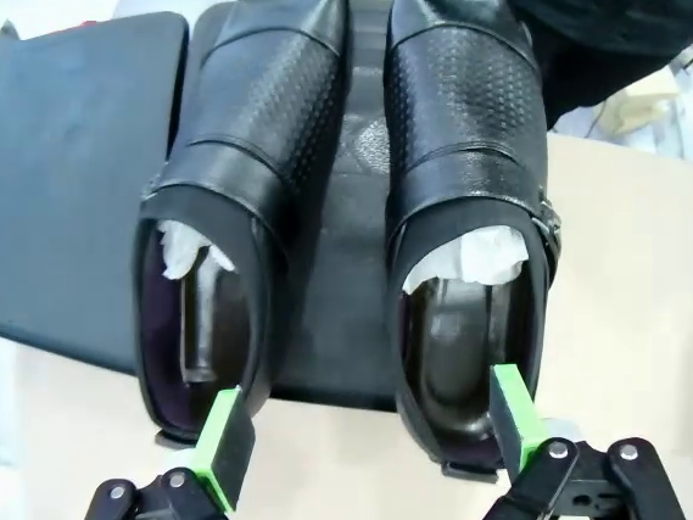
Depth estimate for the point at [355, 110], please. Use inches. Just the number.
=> 9.8
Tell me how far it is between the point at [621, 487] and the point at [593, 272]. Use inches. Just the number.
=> 11.3
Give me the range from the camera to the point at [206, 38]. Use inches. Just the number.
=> 9.7
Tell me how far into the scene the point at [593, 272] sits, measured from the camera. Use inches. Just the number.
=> 12.7
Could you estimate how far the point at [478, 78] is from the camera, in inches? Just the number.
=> 7.1
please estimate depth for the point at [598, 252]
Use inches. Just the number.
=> 12.8
